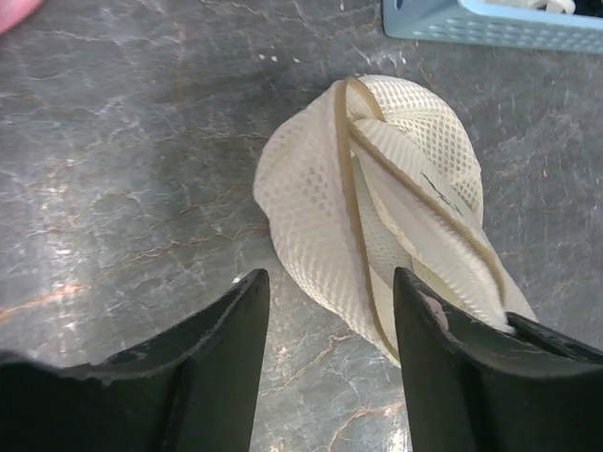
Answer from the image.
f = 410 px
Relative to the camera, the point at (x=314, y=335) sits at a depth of 27.4 cm.
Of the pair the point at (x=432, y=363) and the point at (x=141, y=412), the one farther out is the point at (x=432, y=363).
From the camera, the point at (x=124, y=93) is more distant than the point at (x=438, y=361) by 13.5 cm.
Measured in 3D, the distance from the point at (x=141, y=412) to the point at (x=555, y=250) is 38.6 cm.
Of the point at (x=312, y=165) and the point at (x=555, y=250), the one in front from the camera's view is the point at (x=312, y=165).
